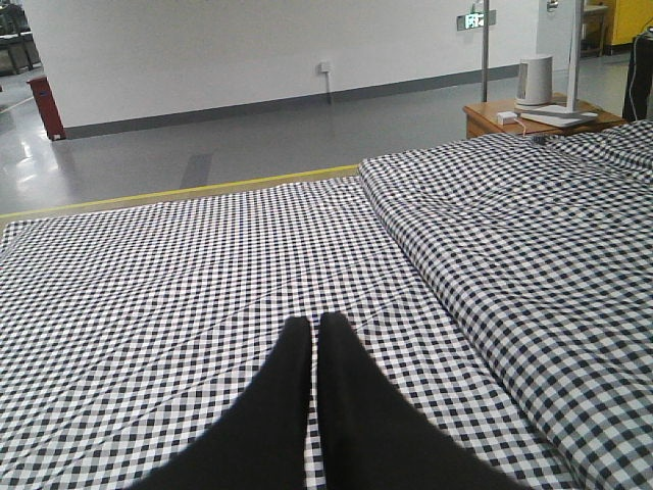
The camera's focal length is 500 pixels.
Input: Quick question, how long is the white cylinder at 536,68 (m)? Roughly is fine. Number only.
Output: 0.2
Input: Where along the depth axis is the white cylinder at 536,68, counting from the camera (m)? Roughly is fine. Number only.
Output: 1.9
